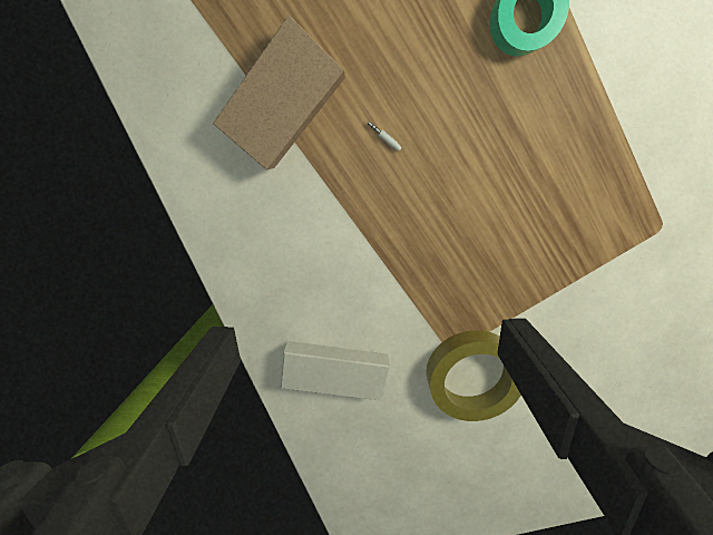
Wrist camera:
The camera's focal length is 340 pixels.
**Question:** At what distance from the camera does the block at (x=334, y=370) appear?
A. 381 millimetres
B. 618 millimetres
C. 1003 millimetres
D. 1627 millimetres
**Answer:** A

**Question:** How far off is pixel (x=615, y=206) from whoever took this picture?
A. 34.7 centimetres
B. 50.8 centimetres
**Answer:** A

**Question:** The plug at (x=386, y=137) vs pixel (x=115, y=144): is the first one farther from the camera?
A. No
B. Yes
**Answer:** A

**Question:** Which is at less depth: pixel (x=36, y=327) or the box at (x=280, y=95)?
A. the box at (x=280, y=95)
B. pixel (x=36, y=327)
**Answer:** A

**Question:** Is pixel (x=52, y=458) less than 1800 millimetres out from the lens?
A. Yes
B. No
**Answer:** A

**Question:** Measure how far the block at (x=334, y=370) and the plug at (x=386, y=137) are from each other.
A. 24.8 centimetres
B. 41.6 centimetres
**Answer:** A

